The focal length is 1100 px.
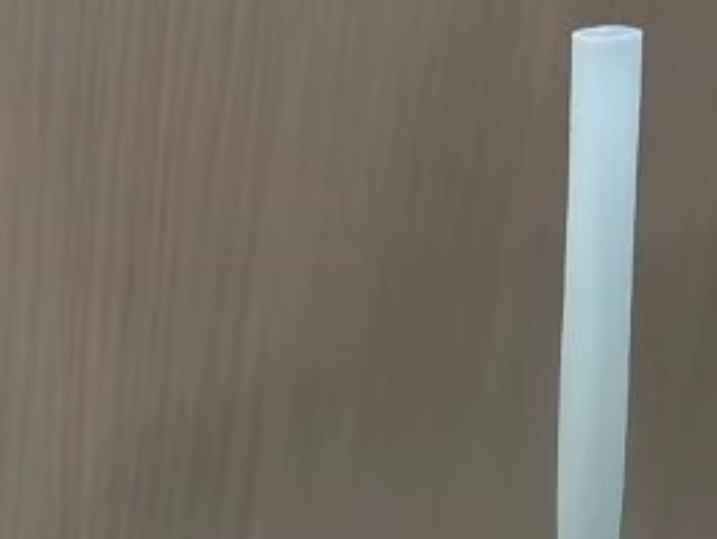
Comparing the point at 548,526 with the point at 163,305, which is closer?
the point at 163,305

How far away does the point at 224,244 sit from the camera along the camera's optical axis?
35.6cm

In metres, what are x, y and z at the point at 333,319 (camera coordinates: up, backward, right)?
(-0.018, -0.391, -0.008)

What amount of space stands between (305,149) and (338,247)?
0.123 ft

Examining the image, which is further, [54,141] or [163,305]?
[163,305]

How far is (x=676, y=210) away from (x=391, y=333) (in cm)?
17.3

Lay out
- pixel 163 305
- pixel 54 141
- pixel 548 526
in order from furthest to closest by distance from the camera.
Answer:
pixel 548 526 > pixel 163 305 > pixel 54 141

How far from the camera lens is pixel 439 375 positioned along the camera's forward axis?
1.415 feet

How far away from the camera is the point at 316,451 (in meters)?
0.402

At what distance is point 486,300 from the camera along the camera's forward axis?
1.433 ft

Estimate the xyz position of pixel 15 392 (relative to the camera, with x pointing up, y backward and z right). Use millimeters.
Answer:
(-35, -324, -95)

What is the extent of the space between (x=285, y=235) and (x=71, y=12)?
0.097 metres

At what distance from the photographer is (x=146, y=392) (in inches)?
13.85

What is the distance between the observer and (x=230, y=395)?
1.218ft

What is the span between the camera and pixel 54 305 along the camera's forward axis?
32.6 cm

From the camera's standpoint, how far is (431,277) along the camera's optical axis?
41.5 centimetres

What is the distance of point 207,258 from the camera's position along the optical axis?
0.353m

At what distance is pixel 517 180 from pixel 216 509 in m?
0.169

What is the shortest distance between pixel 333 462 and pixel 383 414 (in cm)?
2.6

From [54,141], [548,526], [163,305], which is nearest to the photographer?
[54,141]

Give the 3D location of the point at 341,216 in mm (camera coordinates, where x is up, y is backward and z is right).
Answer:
(17, -381, -5)

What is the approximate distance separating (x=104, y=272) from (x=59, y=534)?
8.2cm
